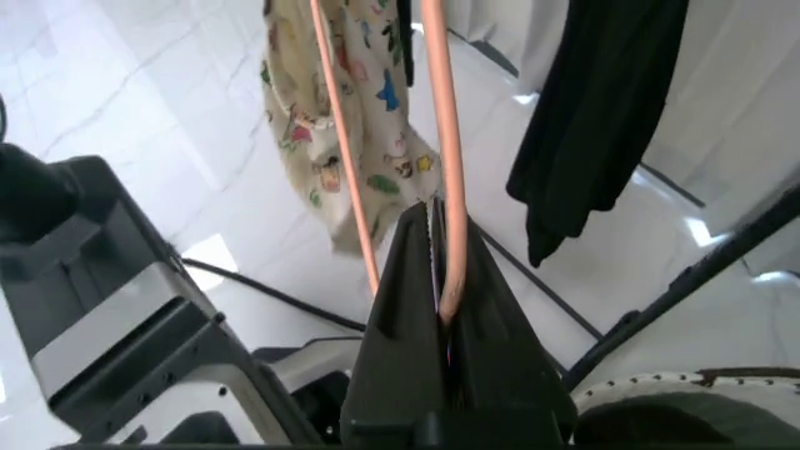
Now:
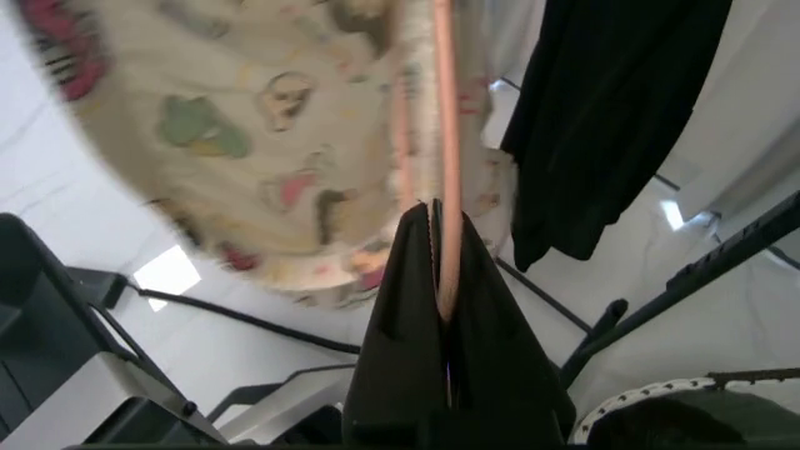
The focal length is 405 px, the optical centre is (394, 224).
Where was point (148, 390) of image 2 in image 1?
[191, 295]
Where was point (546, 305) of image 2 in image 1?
[559, 309]
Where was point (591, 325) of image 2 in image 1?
[603, 333]
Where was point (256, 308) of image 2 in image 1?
[283, 283]
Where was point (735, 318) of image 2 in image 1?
[755, 340]
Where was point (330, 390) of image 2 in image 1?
[340, 358]
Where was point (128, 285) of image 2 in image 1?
[172, 254]
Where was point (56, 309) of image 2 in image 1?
[126, 228]
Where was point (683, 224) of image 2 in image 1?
[709, 242]
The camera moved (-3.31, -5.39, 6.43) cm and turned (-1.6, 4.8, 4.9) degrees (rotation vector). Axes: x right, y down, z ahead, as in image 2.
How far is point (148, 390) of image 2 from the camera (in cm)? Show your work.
Match in image 1: (191, 295)
Lens distortion: small
Corrected for the turn = (191, 295) rotated by (1.6, -4.8, -4.9) degrees = (155, 306)
Disparity in y = 306 - 390 = -84 px
Pixels from centre = 306 - 224 = 82 px
Depth = (focal length * move down - pixels from centre * move ahead) / disparity = (405 * (-5.39) - 82 * 6.43) / (-84) = (-2182.95 - 527.26) / (-84) = -2710.21 / (-84) = 32.3 cm
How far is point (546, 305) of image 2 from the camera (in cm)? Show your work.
Match in image 1: (559, 309)
Lens distortion: small
Corrected for the turn = (559, 309) rotated by (1.6, -4.8, -4.9) degrees = (526, 282)
Disparity in y = 282 - 305 = -23 px
Pixels from centre = 282 - 224 = 58 px
Depth = (focal length * move down - pixels from centre * move ahead) / disparity = (405 * (-5.39) - 58 * 6.43) / (-23) = (-2182.95 - 372.94) / (-23) = -2555.89 / (-23) = 111.1 cm
